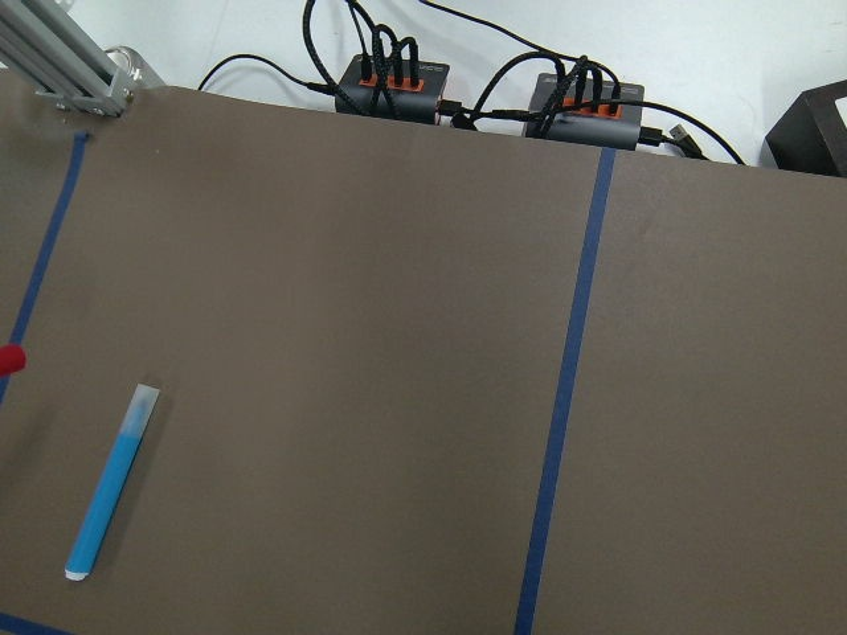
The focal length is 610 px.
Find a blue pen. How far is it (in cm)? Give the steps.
Pixel: (81, 562)
Opposite edges: (74, 579), (148, 387)
Apparent size = √((148 − 74)² + (579 − 387)²) = 206 px
Physical size ≈ 13.2 cm
Distance from the camera = focal length × physical size / apparent size = 610 × 13.2 / 206 = 39.1 cm
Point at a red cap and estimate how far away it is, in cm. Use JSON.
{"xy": [13, 357], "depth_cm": 43.1}
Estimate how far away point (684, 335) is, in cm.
40.1
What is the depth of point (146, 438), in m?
0.427
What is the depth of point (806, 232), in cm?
40.7
